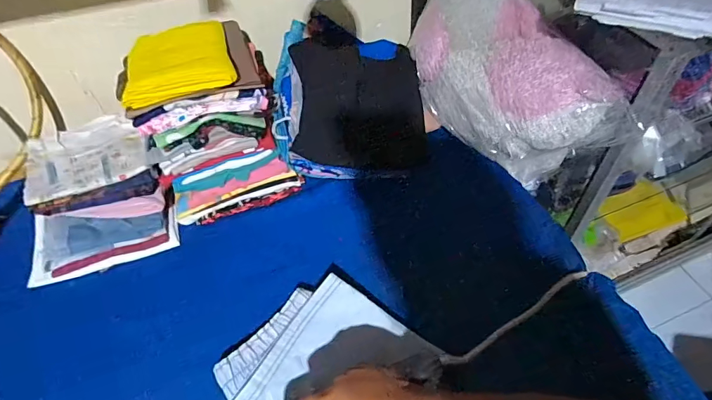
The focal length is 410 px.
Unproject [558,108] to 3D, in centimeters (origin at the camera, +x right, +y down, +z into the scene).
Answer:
(30.0, -13.5, 58.0)

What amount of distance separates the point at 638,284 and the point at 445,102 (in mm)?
1233

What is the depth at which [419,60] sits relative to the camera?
2.429 ft

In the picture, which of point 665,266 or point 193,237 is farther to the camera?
point 665,266

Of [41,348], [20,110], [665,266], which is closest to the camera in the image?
[41,348]

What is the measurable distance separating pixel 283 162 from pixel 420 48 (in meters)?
0.322

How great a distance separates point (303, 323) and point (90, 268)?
0.348m

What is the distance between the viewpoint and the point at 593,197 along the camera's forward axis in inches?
29.73

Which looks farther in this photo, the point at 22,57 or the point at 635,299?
the point at 635,299

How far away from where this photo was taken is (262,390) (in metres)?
0.501

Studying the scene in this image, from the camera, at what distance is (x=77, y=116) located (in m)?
0.785

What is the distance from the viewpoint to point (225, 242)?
69.4 centimetres

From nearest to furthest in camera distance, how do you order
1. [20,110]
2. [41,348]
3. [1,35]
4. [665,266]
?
1. [41,348]
2. [1,35]
3. [20,110]
4. [665,266]

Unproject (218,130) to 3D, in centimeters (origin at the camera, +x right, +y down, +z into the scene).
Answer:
(-20.2, -10.4, 62.3)

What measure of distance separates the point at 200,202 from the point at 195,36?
0.258 meters

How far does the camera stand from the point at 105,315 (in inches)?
24.30

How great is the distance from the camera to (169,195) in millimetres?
670

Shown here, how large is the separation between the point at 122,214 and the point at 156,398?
0.274 metres

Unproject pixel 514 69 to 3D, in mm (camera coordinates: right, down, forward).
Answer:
(248, -203, 613)

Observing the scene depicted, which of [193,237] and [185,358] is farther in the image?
[193,237]

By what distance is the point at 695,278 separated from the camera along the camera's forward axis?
4.551 feet

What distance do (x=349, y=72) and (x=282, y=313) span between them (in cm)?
44.4

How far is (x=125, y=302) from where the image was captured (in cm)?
62.8
